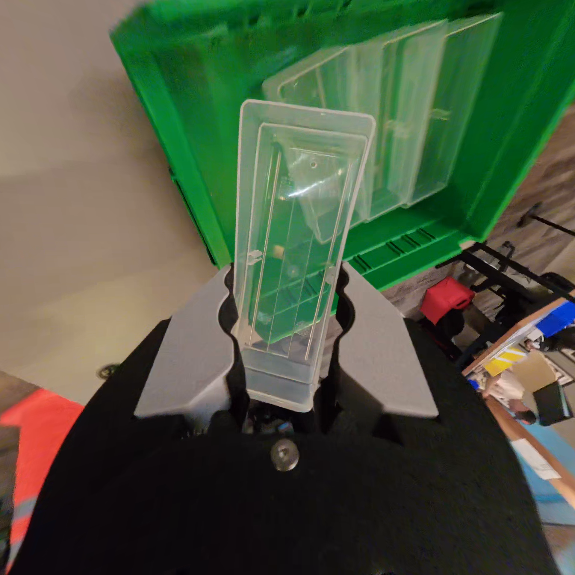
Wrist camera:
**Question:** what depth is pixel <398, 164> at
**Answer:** approximately 26 centimeters

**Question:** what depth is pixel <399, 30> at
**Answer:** approximately 19 centimeters

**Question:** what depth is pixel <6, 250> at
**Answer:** approximately 18 centimeters

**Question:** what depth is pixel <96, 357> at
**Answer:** approximately 28 centimeters

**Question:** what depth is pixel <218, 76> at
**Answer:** approximately 16 centimeters

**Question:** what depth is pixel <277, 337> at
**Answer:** approximately 16 centimeters

